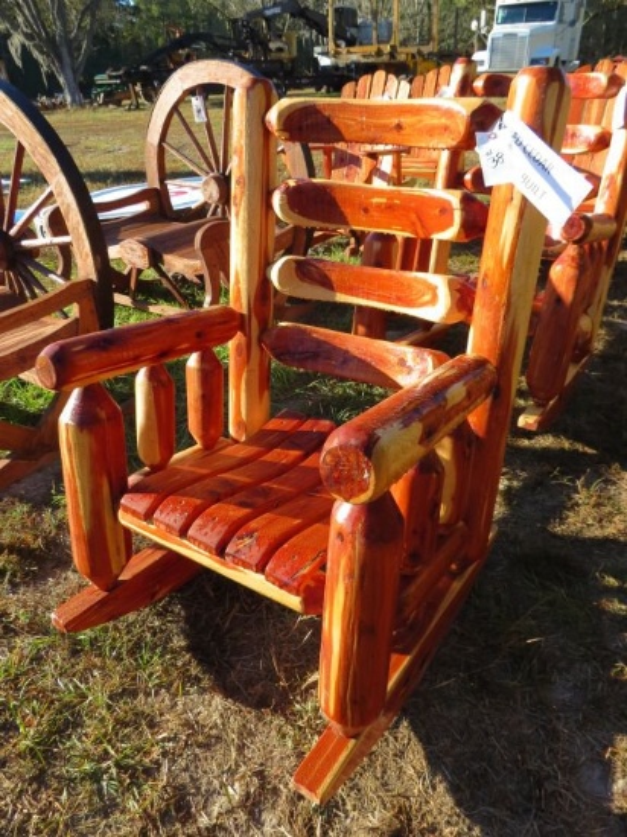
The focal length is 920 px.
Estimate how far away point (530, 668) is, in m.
2.09
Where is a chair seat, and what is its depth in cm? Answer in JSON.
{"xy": [245, 509], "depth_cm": 180.0}
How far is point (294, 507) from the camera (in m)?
1.83
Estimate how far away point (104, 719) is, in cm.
199.9
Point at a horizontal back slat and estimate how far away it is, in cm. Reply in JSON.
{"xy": [385, 122], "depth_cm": 179.6}
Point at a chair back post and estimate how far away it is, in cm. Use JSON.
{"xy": [510, 291], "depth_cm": 172.3}
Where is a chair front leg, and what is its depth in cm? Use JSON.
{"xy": [359, 611], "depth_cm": 148.9}
